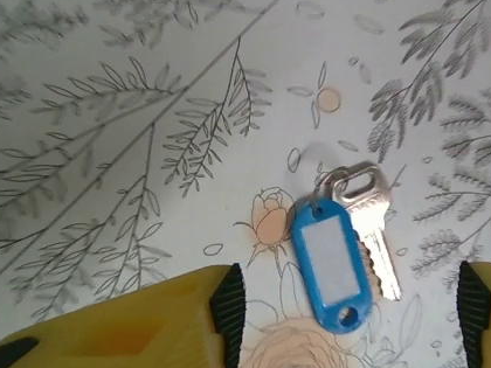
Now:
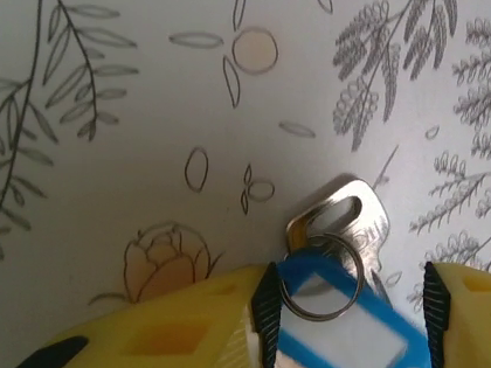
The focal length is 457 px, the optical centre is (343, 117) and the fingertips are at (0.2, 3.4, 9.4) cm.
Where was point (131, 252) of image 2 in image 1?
[256, 201]
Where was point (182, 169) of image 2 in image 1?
[286, 159]
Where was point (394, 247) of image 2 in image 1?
[400, 228]
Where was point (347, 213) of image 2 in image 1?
[367, 185]
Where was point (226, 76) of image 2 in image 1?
[312, 111]
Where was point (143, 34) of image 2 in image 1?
[275, 86]
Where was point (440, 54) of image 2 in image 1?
[432, 113]
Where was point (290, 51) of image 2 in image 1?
[346, 102]
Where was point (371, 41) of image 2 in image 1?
[391, 101]
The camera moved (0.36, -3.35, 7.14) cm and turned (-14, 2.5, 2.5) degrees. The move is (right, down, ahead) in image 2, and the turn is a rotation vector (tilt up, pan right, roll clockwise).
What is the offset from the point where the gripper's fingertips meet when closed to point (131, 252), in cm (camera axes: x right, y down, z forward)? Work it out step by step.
Same point in image 1: (256, 201)
Lens distortion: small
With the camera's turn undone = (256, 201) rotated by (14, -2.5, -2.5) degrees = (238, 93)
Parallax in y = 93 - 252 = -159 px
Pixels from centre = 93 - 117 = -24 px
Depth = (focal length × move down - pixels from centre × move ahead) / parallax = (457 × (-3.35) - (-24) × 7.14) / (-159) = (-1530.95 - (-171.36)) / (-159) = -1359.59 / (-159) = 8.6 cm
Right of the camera = (x - centre x) × depth / focal length = (131 - 343) × 8.6 / 457 = -4.0 cm
Down from the camera = (y - centre y) × depth / focal length = (252 - 117) × 8.6 / 457 = 2.5 cm
From the fingertips = (right, down, depth) - fingertips = (-4.0, 2.5, 8.6) - (0.2, 3.4, 9.4) = (-4.2, -0.9, -0.8) cm
Between the fingers? maybe
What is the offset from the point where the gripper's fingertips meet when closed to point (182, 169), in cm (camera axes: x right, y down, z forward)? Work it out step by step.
Same point in image 1: (286, 159)
Lens distortion: small
With the camera's turn undone = (286, 159) rotated by (14, -2.5, -2.5) degrees = (265, 50)
Parallax in y = 50 - 169 = -119 px
Pixels from centre = 50 - 117 = -67 px
Depth = (focal length × move down - pixels from centre × move ahead) / parallax = (457 × (-3.35) - (-67) × 7.14) / (-119) = (-1530.95 - (-478.38)) / (-119) = -1052.57 / (-119) = 8.8 cm
Right of the camera = (x - centre x) × depth / focal length = (182 - 343) × 8.8 / 457 = -3.1 cm
Down from the camera = (y - centre y) × depth / focal length = (169 - 117) × 8.8 / 457 = 1.0 cm
From the fingertips = (right, down, depth) - fingertips = (-3.1, 1.0, 8.8) - (0.2, 3.4, 9.4) = (-3.3, -2.4, -0.6) cm
Between the fingers? no
